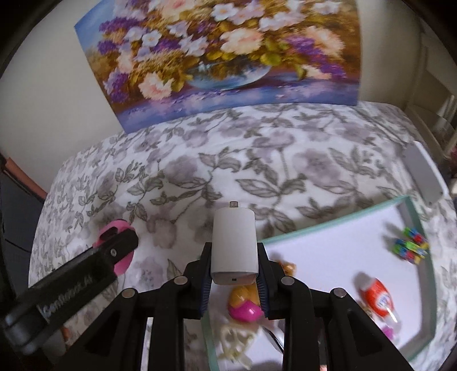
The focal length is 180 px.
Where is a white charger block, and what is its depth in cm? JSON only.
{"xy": [234, 251], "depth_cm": 9.2}
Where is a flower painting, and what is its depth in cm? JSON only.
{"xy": [162, 59], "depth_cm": 24.4}
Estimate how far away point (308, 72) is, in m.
0.25
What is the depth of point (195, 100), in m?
0.33
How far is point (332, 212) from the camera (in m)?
0.20
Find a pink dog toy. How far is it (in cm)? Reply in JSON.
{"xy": [119, 224], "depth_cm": 13.1}
